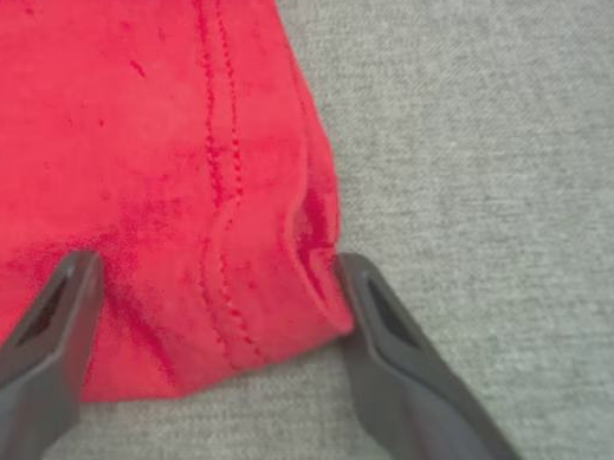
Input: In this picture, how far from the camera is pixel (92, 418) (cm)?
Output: 8.9 centimeters.
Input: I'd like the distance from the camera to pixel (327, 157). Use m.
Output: 0.112 meters.
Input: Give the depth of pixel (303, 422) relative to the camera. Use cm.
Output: 9.3 centimeters.
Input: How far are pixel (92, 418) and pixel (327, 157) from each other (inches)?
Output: 2.4 inches.
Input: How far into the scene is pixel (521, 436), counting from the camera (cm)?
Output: 9.7 centimeters.
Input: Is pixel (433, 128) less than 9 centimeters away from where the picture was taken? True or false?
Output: False.
